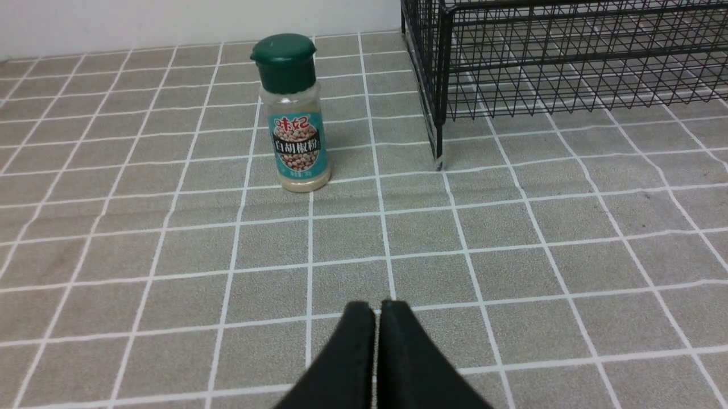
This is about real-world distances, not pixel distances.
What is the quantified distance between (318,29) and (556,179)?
32.4cm

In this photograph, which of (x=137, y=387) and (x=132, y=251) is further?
(x=132, y=251)

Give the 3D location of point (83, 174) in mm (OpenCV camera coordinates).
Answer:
(-220, -28, 401)

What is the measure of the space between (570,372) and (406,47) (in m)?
0.39

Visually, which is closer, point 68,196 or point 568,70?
point 68,196

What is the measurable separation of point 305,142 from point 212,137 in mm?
123

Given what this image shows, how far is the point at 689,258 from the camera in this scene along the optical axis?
1.038 feet

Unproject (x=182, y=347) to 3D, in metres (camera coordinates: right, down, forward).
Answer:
(-0.100, 0.074, 0.280)

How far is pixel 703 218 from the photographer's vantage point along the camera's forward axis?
341 millimetres

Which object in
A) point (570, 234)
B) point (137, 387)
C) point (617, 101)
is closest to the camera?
point (137, 387)

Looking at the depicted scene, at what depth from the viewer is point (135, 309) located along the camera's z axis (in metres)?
0.30

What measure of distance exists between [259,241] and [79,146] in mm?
205

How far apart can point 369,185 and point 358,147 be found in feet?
0.16

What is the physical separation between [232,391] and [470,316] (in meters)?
0.13

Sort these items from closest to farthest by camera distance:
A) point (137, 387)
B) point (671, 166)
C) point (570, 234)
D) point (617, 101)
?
point (137, 387), point (570, 234), point (671, 166), point (617, 101)

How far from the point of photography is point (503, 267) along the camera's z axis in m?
0.31

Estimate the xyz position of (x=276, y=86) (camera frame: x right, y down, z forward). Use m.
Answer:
(-0.056, -0.077, 0.318)

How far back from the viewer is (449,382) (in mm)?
80

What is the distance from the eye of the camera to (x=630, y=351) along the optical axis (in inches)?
10.61

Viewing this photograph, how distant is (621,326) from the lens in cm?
28.1

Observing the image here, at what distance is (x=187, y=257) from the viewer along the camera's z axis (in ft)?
1.08

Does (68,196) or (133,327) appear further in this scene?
(68,196)

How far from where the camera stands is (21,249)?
341 millimetres
